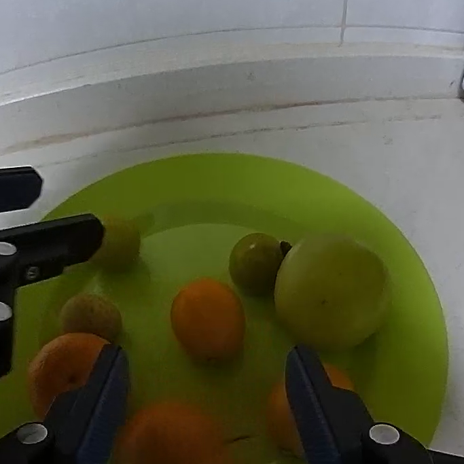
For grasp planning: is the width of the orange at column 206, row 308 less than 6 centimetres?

yes

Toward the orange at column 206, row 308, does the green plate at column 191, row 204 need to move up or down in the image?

down

